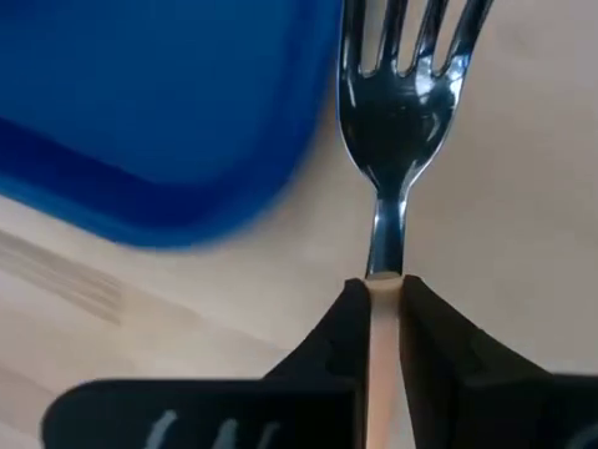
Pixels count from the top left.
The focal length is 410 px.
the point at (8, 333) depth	0.26 metres
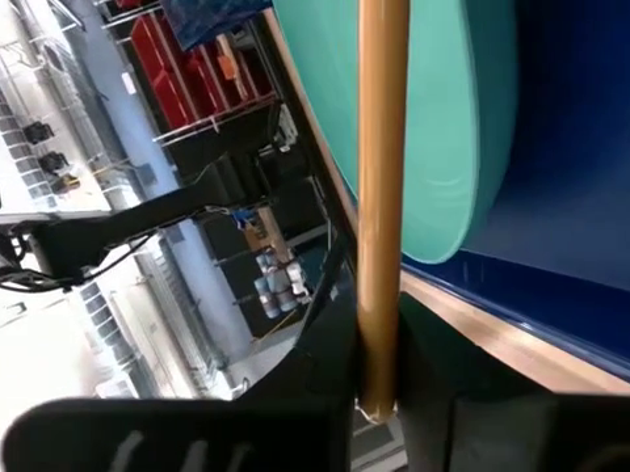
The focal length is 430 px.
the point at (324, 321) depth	0.09 metres
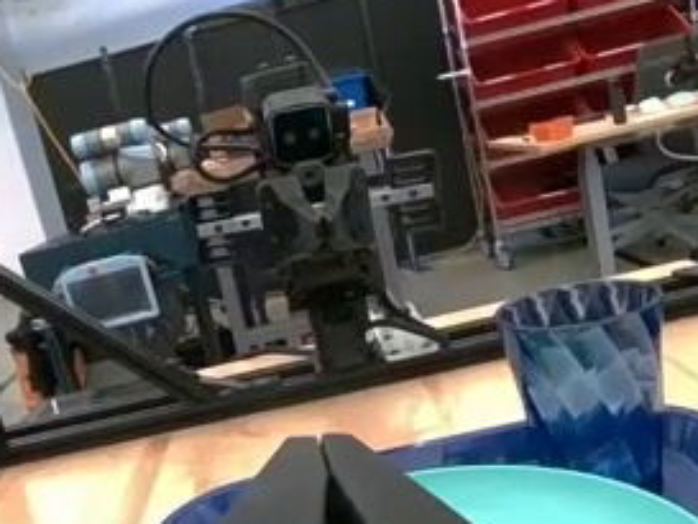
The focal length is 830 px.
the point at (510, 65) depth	4.19 metres
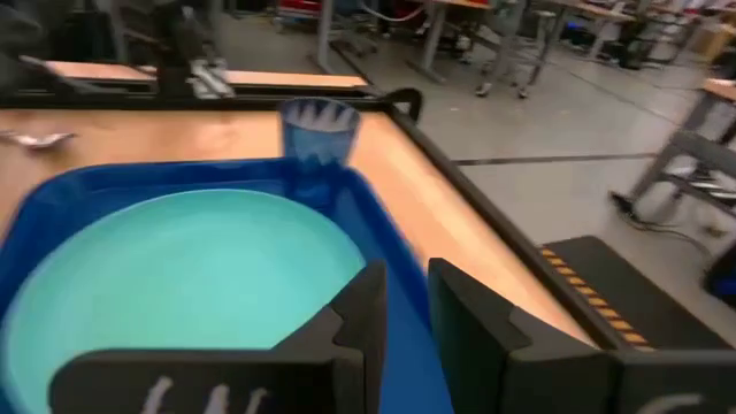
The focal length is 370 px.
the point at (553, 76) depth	4.70 metres
